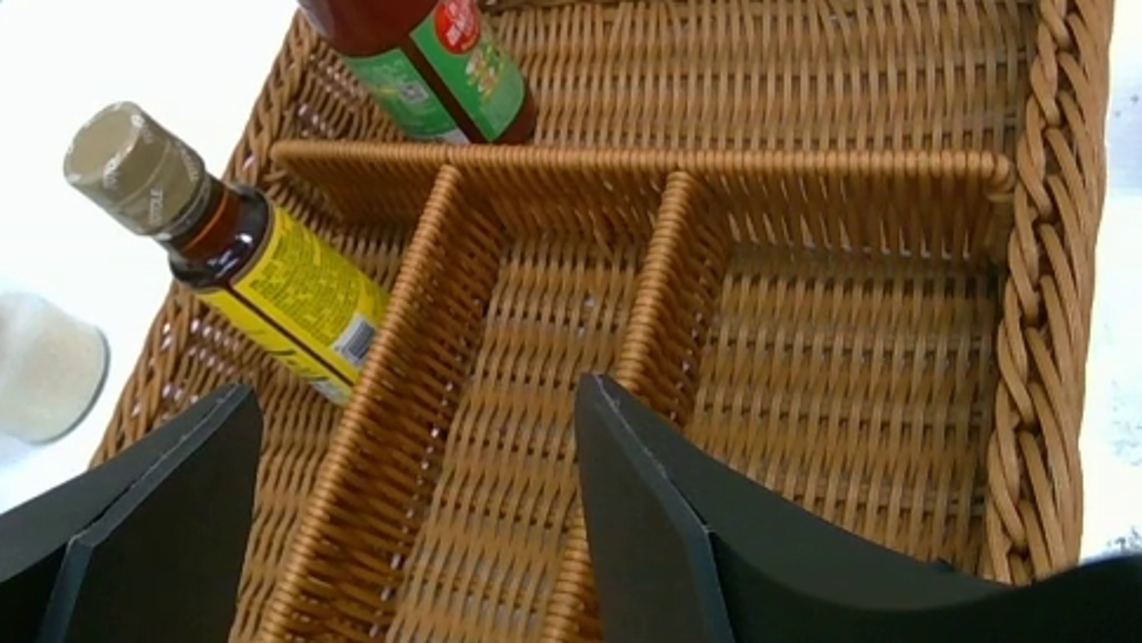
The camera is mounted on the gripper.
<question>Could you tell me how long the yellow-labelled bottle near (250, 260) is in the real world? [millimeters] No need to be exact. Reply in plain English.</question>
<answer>116 mm, roughly.</answer>
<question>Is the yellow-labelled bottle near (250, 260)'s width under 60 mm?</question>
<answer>yes</answer>
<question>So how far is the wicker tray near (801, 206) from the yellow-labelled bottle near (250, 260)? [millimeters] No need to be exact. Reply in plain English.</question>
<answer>About 164 mm apart.</answer>
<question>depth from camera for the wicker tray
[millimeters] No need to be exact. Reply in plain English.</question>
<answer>It's about 273 mm away.</answer>
